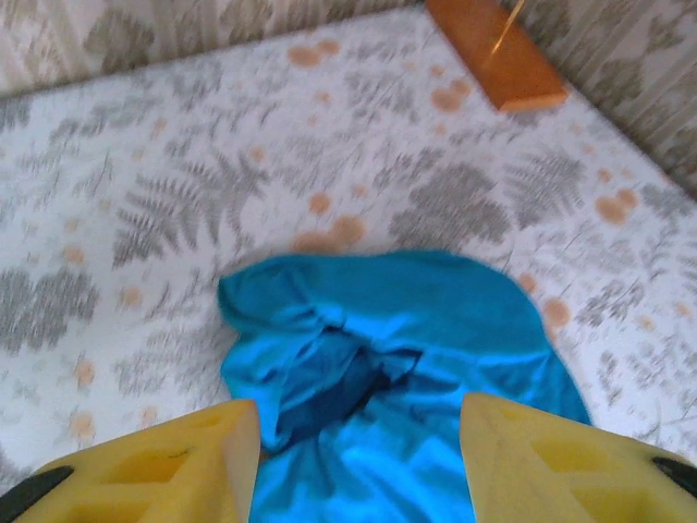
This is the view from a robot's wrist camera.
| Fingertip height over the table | 23.6 centimeters |
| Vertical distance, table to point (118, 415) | 0.0 centimeters |
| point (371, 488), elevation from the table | 4.8 centimeters |
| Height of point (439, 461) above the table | 6.0 centimeters |
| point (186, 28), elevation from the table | 2.4 centimeters |
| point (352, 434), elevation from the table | 6.8 centimeters |
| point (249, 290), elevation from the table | 3.7 centimeters |
